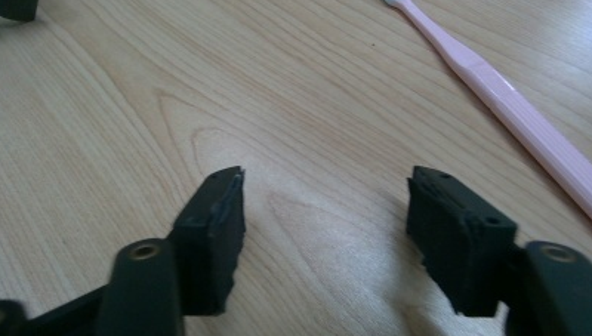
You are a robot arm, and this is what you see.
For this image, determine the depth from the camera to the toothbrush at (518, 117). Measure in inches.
4.8 inches
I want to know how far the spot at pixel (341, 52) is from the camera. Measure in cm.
15.2 centimeters
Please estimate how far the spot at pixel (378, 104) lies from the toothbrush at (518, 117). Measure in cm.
5.3 centimeters
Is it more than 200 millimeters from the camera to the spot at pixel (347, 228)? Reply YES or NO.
NO
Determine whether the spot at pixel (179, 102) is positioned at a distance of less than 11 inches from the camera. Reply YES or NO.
YES
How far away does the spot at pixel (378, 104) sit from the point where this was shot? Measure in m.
0.135 meters
